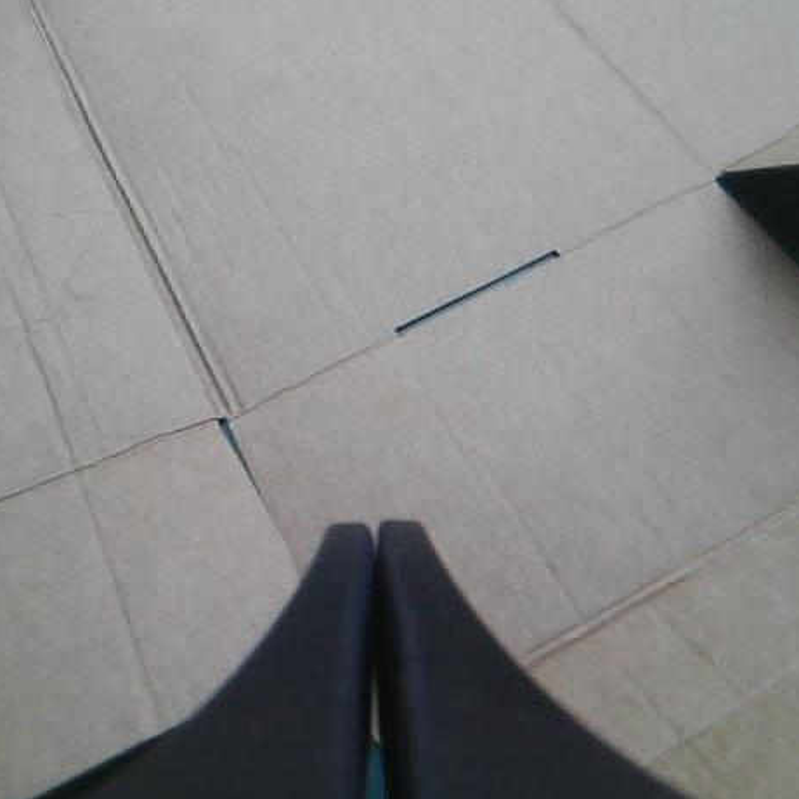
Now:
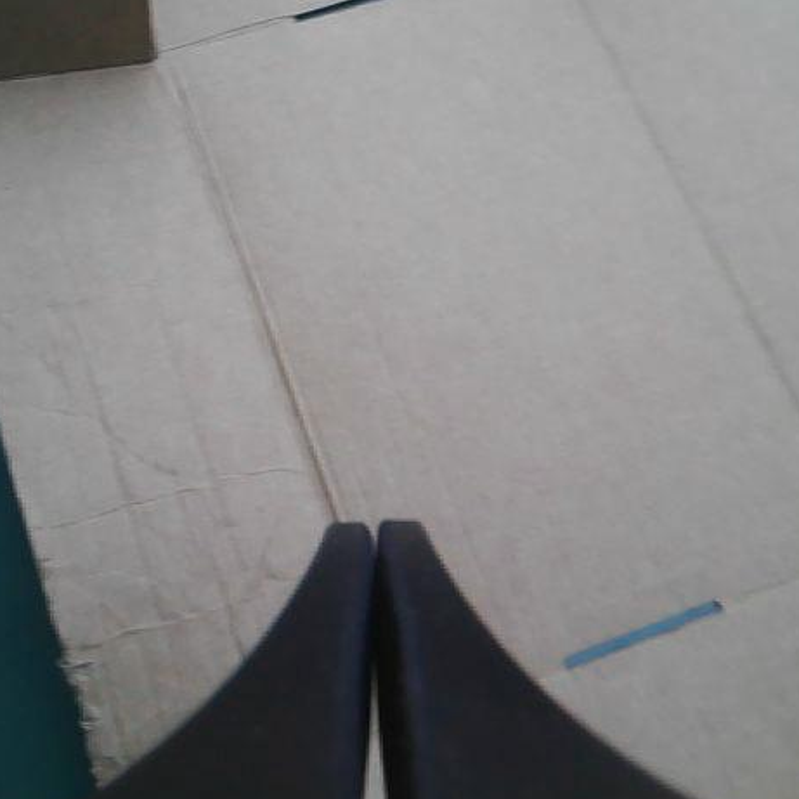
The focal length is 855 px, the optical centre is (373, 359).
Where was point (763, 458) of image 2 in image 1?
[588, 120]
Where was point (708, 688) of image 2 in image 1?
[552, 324]
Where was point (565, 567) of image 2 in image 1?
[388, 239]
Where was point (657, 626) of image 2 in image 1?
[491, 277]
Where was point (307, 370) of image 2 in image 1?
[112, 112]
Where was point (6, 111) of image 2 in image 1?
out of view
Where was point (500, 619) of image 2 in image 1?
[320, 294]
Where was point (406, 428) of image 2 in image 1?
[215, 147]
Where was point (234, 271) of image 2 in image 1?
[40, 45]
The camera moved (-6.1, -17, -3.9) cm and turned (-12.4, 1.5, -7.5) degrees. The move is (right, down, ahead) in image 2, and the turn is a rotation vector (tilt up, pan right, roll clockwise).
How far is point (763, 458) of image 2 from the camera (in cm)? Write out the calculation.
In image 1: (588, 120)
Lens distortion: small
Corrected for the turn = (588, 120) rotated by (12.4, -1.5, 7.5) degrees = (626, -60)
Parallax in y = -60 − 458 = -518 px
Pixels from centre = -60 − 359 = -419 px
Depth = (focal length × move down − pixels from centre × move ahead) / parallax = (855 × (-17) − (-419) × (-3.9)) / (-518) = (-14535 − 1634.1) / (-518) = -16169.1 / (-518) = 31.2 cm
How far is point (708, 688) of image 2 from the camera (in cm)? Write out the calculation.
In image 1: (552, 324)
Lens distortion: small
Corrected for the turn = (552, 324) rotated by (12.4, -1.5, 7.5) degrees = (549, 158)
Parallax in y = 158 − 688 = -530 px
Pixels from centre = 158 − 359 = -201 px
Depth = (focal length × move down − pixels from centre × move ahead) / parallax = (855 × (-17) − (-201) × (-3.9)) / (-530) = (-14535 − 783.9) / (-530) = -15318.9 / (-530) = 28.9 cm
